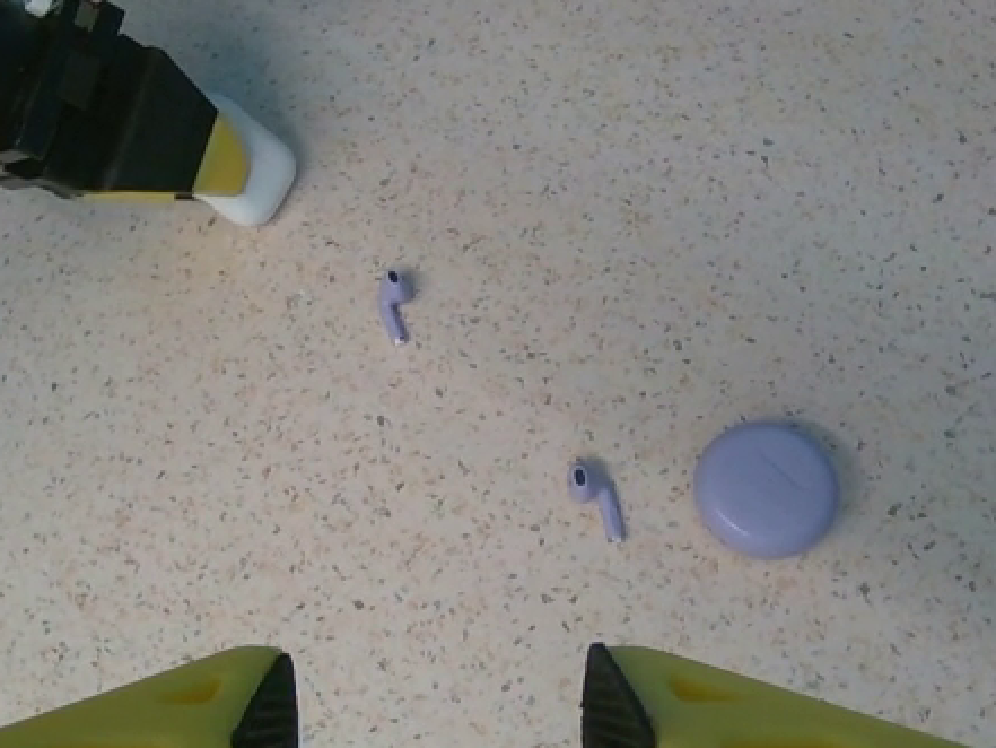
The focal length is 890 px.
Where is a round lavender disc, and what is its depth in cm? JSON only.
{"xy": [769, 489], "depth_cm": 30.8}
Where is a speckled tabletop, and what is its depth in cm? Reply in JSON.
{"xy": [872, 82], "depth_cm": 38.8}
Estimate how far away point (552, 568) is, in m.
0.33
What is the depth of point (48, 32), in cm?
30.6
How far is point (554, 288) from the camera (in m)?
0.38
